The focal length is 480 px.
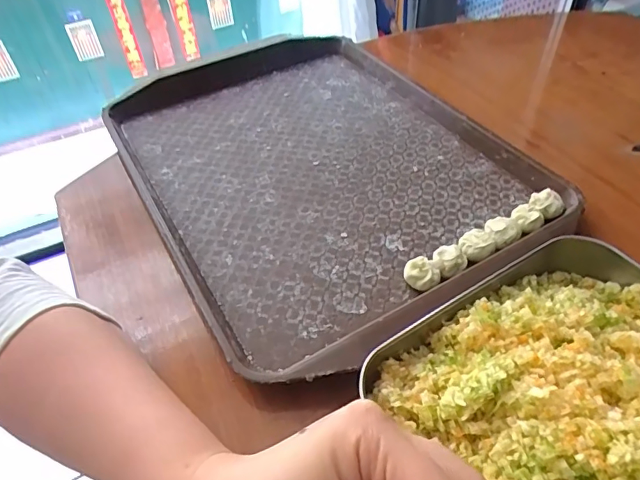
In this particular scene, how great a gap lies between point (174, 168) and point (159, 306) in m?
0.16

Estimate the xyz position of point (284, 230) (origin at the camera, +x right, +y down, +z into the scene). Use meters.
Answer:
(-0.029, -0.008, 0.390)

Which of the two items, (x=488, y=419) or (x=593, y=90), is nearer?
(x=488, y=419)

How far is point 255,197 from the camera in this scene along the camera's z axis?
1.387 ft

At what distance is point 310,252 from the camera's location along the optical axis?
370mm

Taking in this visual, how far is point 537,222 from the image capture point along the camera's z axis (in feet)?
1.20

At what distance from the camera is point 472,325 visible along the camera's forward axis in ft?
0.88

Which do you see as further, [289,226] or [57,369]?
[289,226]

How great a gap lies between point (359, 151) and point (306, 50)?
20.3 cm

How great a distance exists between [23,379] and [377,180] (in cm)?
30.1

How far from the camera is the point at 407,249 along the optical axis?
37.2 cm

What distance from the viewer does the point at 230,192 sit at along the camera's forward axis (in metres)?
0.43

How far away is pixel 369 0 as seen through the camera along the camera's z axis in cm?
131.6

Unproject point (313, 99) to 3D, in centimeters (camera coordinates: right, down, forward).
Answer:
(-0.7, -15.6, 53.1)

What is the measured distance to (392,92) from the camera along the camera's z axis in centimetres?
54.0

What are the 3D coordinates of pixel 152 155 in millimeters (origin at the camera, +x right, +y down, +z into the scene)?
(-166, -84, 474)

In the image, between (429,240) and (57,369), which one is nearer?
(57,369)

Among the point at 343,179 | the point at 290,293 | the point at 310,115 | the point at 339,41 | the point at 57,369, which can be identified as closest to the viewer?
the point at 57,369

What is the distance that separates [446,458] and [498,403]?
0.05 meters

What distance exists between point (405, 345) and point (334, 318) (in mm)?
69

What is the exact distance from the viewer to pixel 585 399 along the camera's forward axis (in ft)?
0.72

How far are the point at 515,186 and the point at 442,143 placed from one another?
0.09 m

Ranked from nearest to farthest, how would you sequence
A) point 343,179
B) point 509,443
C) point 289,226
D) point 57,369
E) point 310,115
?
point 509,443, point 57,369, point 289,226, point 343,179, point 310,115
